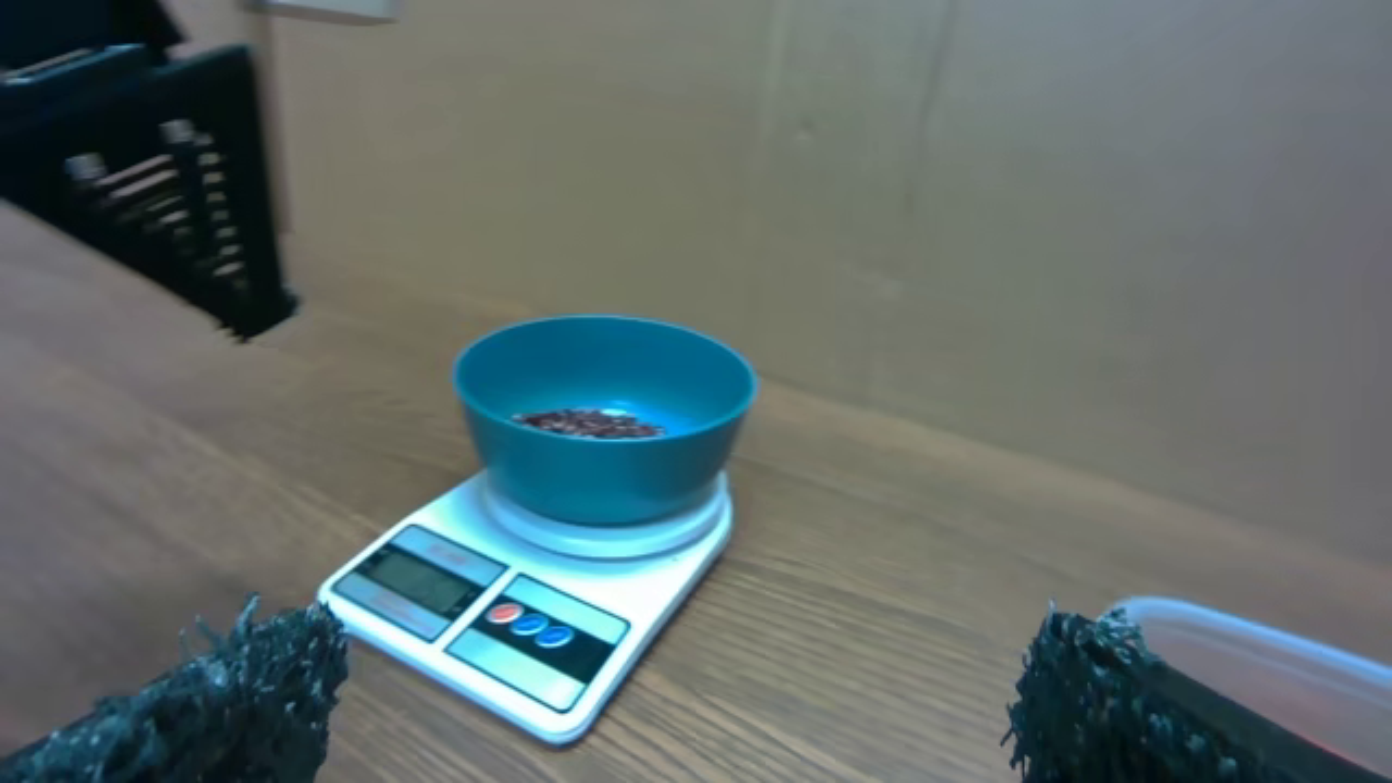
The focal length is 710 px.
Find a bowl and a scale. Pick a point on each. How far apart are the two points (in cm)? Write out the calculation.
Bowl: at (603, 444), depth ≈ 32.4 cm
Scale: at (501, 631), depth ≈ 32.5 cm
Gap across the image ≈ 9.9 cm
Depth gap = 32.5 - 32.4 = 0.1 cm
Distance = √(gap across the image² + depth gap²) = √(9.9² + 0.1²) = 9.9 cm
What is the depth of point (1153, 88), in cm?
48.0
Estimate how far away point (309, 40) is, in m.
0.838
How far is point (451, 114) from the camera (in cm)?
77.2
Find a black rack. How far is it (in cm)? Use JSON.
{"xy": [177, 162], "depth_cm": 17.6}
